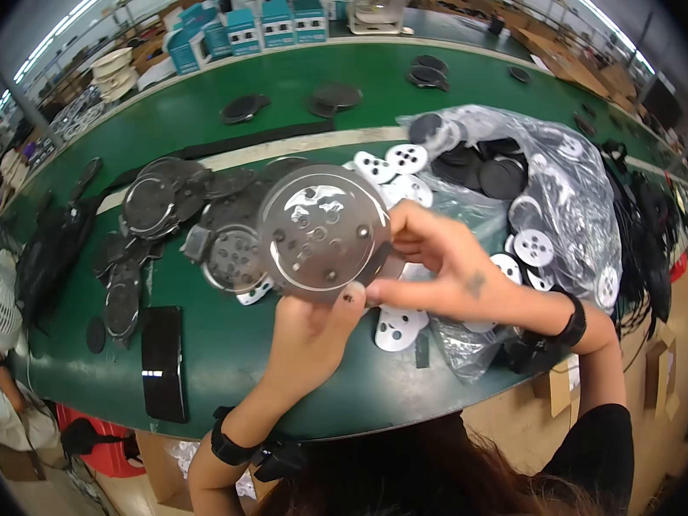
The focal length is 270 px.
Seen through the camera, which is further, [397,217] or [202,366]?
[202,366]

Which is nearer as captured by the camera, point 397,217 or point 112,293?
point 397,217

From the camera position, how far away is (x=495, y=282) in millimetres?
164

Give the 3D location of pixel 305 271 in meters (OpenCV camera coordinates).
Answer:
(-0.025, 0.009, 0.174)

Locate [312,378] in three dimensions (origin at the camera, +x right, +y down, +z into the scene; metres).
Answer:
(-0.022, 0.085, 0.173)

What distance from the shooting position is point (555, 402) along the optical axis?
599 millimetres

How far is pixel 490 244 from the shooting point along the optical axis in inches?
12.98

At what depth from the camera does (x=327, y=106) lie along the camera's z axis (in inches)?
16.18

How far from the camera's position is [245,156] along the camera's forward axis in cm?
38.6

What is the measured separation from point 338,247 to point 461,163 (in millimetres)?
292

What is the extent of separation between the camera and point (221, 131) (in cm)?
68.1

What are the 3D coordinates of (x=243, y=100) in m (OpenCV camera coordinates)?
(-0.198, -0.315, 0.432)

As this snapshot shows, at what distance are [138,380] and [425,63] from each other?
825 millimetres

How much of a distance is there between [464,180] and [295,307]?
31.5cm

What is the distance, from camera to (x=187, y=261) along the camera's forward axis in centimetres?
31.7

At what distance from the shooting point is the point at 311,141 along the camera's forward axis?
1.294 feet

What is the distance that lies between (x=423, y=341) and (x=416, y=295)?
0.145 m

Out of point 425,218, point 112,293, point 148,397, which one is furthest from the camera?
point 112,293

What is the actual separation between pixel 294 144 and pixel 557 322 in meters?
0.421

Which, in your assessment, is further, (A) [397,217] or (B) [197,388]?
(B) [197,388]

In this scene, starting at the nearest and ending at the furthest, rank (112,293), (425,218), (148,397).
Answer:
(425,218) → (148,397) → (112,293)

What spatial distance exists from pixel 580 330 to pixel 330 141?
42.3 cm

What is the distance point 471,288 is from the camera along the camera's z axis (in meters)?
0.160
